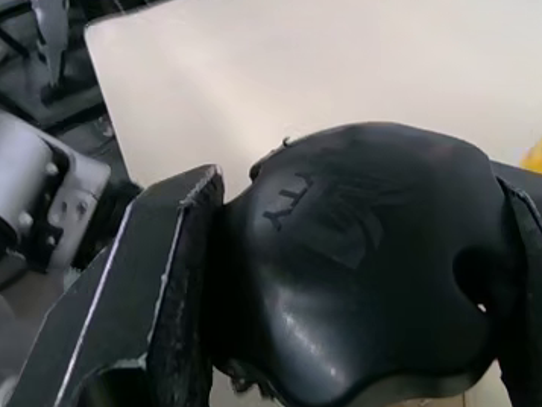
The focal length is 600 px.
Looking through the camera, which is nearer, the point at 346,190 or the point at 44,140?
the point at 346,190

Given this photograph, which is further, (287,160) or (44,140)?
(44,140)

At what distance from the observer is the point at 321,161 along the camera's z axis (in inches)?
3.22

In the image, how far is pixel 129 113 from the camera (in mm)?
613

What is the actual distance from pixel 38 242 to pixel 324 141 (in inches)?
10.37

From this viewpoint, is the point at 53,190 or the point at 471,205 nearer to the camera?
the point at 471,205

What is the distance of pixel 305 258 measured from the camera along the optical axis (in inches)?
2.85

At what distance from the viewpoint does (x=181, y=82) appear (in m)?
0.630

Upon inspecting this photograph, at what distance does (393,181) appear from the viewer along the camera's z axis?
0.077m

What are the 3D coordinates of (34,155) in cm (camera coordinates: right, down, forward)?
(-12.6, -2.6, 31.6)

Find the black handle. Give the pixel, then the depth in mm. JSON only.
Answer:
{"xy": [362, 275], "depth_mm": 70}

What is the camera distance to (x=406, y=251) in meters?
0.071

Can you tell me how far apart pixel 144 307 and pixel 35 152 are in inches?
11.00

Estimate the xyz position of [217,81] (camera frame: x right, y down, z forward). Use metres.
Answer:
(-0.056, -0.130, 0.618)

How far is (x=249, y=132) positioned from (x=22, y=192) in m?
0.273

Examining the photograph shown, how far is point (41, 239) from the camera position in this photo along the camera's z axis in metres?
0.314

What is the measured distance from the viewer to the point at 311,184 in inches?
3.09
